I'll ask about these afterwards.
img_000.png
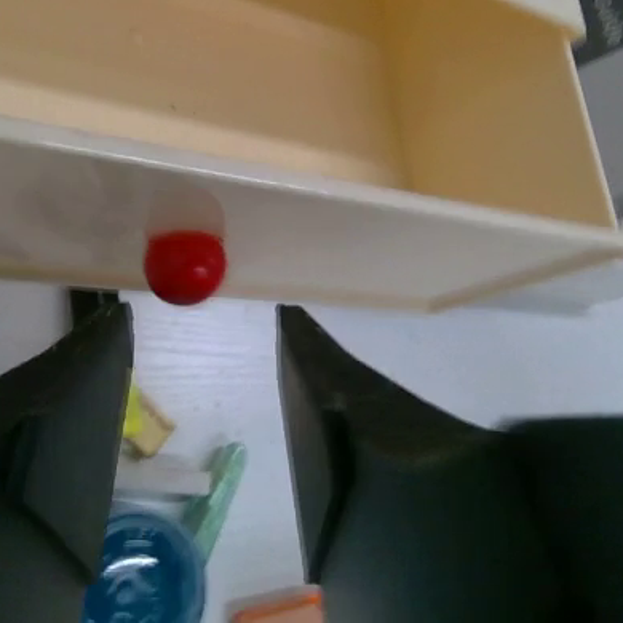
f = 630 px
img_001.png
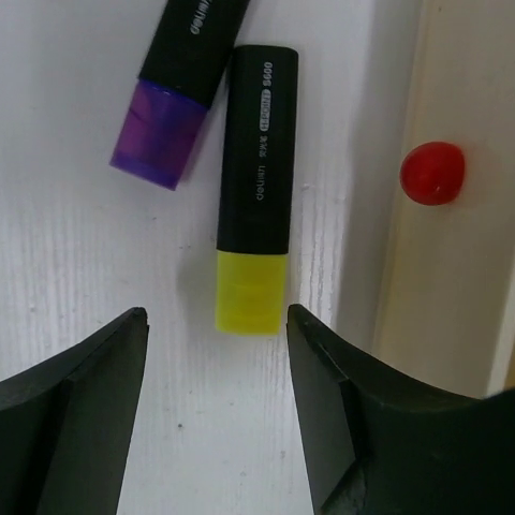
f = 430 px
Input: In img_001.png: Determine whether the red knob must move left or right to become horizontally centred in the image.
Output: left
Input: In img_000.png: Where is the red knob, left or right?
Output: left
